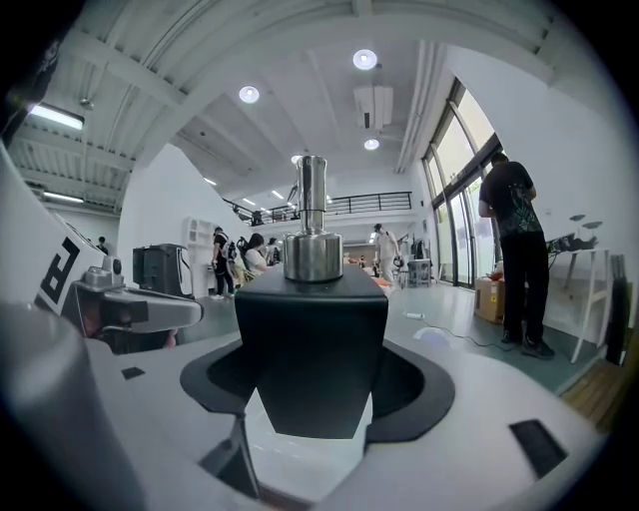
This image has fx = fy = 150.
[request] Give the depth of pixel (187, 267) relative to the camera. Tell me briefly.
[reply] Roughly 2.10 m.
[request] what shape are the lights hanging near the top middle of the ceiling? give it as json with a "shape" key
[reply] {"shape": "round"}
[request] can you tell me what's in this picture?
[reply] a fisheye view of a big white room with people standing around, a shiny metal cylinder-shaped object on a black block up close, and tall windows on the right.
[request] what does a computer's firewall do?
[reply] blocks unwanted network traffic
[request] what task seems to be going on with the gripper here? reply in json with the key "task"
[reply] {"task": "unclear, a shiny metal object is standing upright right in front of the camera"}
